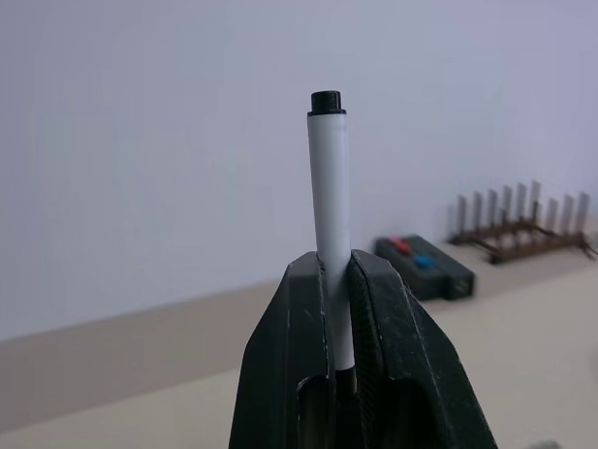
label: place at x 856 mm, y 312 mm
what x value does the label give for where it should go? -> 856 mm
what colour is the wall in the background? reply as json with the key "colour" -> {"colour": "pale lavender"}
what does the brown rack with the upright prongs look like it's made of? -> probably wood or metal
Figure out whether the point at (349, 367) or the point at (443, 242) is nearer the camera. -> It's the point at (349, 367).
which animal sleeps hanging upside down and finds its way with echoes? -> a bat
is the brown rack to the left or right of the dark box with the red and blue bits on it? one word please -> right
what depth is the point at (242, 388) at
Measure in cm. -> Roughly 6.1 centimeters.
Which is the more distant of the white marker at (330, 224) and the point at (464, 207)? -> The more distant is the point at (464, 207).
